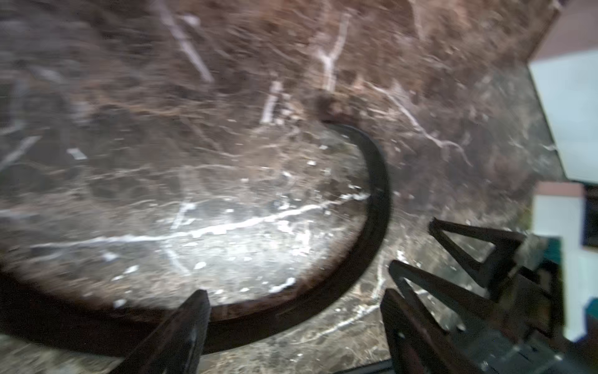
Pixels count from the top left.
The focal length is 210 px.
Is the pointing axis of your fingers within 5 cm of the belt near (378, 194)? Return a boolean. False
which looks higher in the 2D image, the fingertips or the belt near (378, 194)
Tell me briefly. In the 2D image, the belt near (378, 194) appears higher than the fingertips.
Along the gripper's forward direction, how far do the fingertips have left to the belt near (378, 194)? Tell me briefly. 16.5 cm in the pointing direction.
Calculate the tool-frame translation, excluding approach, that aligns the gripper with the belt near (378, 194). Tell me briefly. It's 10.5 cm right and 4.2 cm down.
